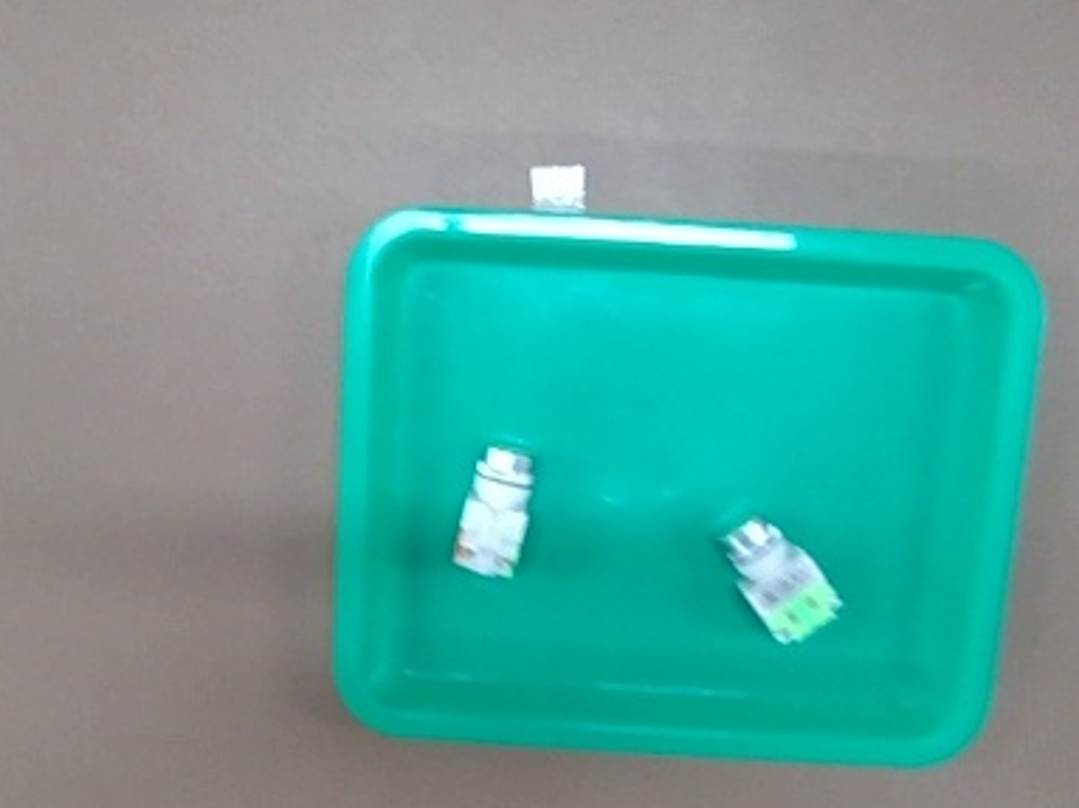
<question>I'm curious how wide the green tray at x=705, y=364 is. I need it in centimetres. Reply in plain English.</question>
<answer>The width across the green tray at x=705, y=364 works out to 33.2 centimetres.</answer>
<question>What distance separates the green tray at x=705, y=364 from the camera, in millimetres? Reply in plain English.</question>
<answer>The depth of the green tray at x=705, y=364 is 551 millimetres.</answer>
